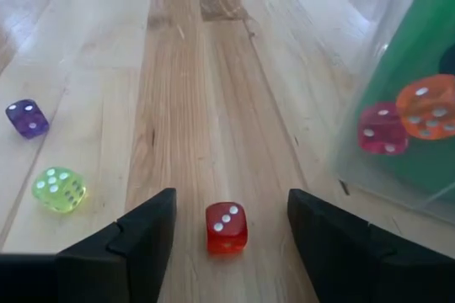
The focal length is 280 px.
With respect to the image's vertical axis, is the yellow-green die at x=59, y=189 displaced down or up from the orange tiny die at x=434, y=104? -> down
If the orange tiny die at x=434, y=104 stays put, does the gripper need to shift left to align with it? (yes/no) -> no
In the image, should the orange tiny die at x=434, y=104 move up or down to reach the pink-red die at x=226, y=215? -> down
Is the yellow-green die at x=59, y=189 currently left of the gripper? (yes/no) -> yes
